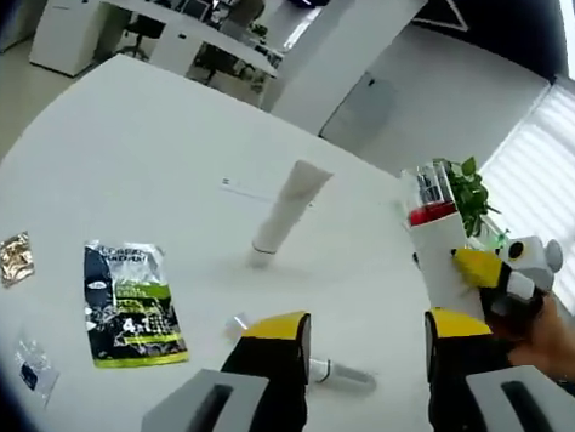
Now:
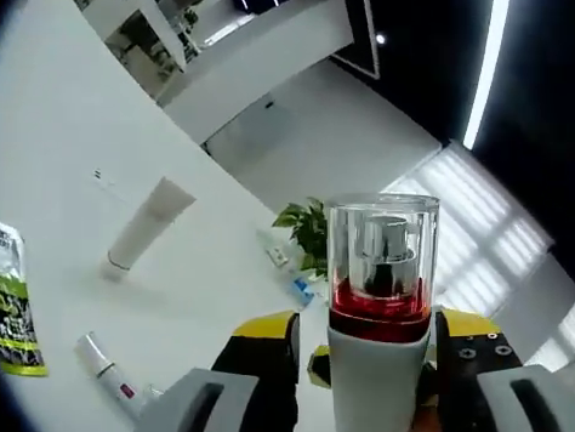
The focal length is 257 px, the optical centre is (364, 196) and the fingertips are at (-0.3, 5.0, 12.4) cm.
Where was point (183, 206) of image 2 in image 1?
[321, 183]
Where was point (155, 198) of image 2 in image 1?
[293, 182]
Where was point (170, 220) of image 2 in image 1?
[310, 198]
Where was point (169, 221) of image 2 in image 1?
[309, 200]
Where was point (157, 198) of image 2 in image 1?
[294, 182]
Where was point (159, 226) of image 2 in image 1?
[301, 205]
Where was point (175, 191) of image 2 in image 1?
[311, 170]
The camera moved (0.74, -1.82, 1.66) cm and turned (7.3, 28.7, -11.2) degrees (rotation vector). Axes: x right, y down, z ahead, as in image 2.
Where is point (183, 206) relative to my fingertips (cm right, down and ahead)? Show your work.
Match in image 1: (321, 183)
Lens distortion: too large to triangulate
Estimated depth ≈ 25.2 cm
Right of the camera ≈ -21.6 cm
Down from the camera ≈ 1.3 cm
From the fingertips = (right, down, depth) - fingertips = (-21.6, 1.3, 25.2) - (-0.3, 5.0, 12.4) = (-21.3, -3.7, 12.8) cm
Would the fingertips close on that exact spot? no
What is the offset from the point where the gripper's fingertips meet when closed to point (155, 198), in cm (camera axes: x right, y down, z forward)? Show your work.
Match in image 1: (293, 182)
Lens distortion: too large to triangulate
Estimated depth ≈ 22.2 cm
Right of the camera ≈ -23.9 cm
Down from the camera ≈ 0.2 cm
From the fingertips = (right, down, depth) - fingertips = (-23.9, 0.2, 22.2) - (-0.3, 5.0, 12.4) = (-23.6, -4.8, 9.8) cm
Would the fingertips close on that exact spot? no
